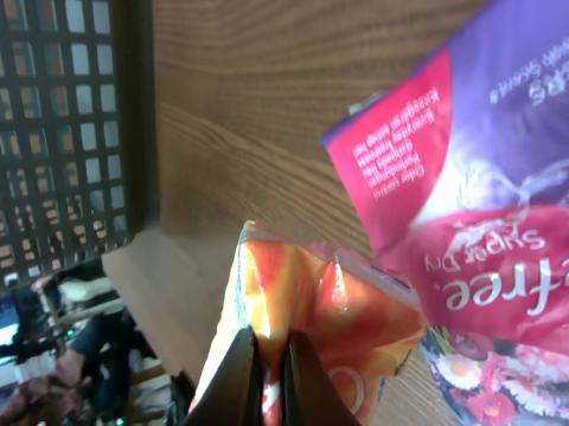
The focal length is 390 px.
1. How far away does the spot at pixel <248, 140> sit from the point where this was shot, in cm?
approx. 29.0cm
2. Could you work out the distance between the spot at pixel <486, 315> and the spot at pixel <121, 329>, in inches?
approx. 86.3in
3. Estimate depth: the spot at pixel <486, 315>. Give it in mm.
approx. 113mm
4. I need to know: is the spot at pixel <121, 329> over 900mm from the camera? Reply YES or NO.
YES
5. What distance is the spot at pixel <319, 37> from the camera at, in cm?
approx. 21.7cm
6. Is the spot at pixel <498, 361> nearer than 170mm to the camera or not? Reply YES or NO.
YES
